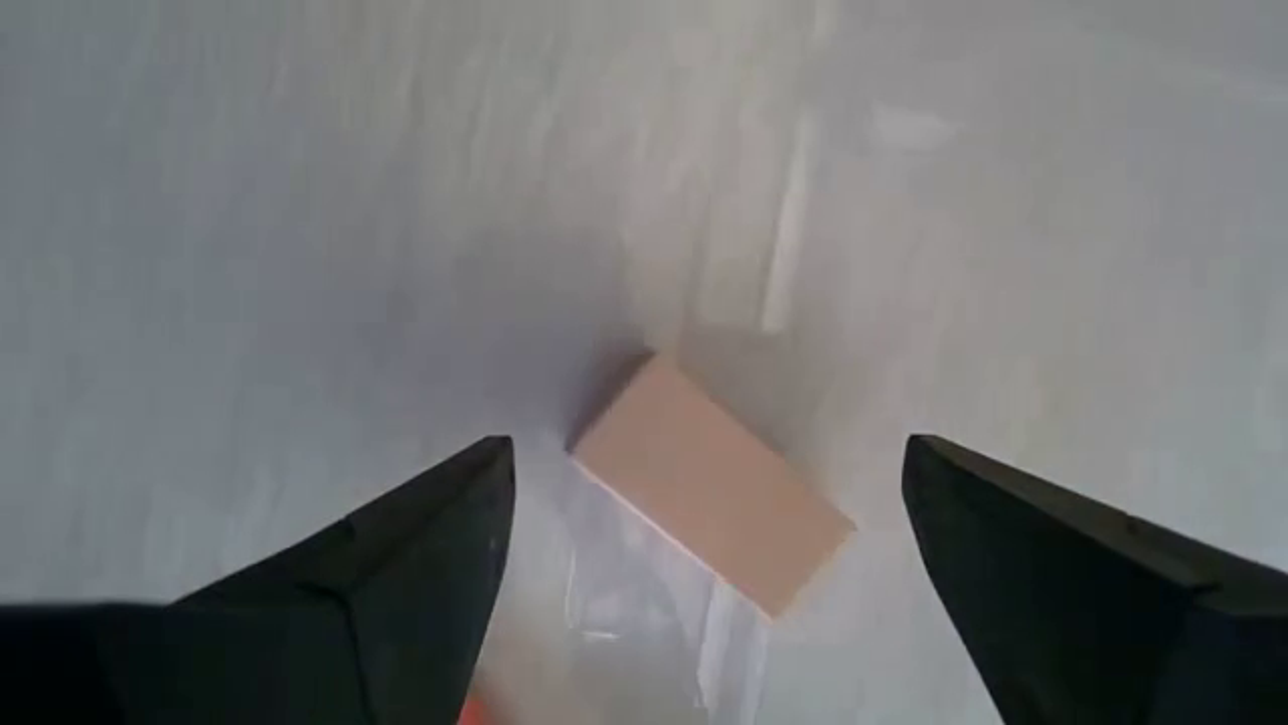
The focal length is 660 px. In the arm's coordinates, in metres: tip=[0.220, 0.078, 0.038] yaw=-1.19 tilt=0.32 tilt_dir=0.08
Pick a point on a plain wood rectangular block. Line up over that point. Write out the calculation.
Plain wood rectangular block: pixel (709, 484)
Spot straight below the gripper: (677, 441)
Gap right in the picture ≈ 0.006 m
Gap up in the picture ≈ -0.010 m
Picture right, in the arm's axes = (cos(yaw), sin(yaw)) = (cos(-1.19), sin(-1.19)) = (0.372, -0.928)
Picture up, in the arm's axes = (-sin(yaw), cos(yaw)) = (0.928, 0.372)
Move = gap right × picture right + gap up × picture up = 0.006 × (0.372, -0.928) + (-0.010) × (0.928, 0.372) = (-0.007, -0.009) m
Target = tip + move = (0.220, 0.078) + (-0.007, -0.009) = (0.213, 0.069) m
Distance to move = √((-0.007)² + (-0.009)²) = 0.011 m
Lined up to begin with (within 0.02 m)? 0.011 < 0.02, so yes
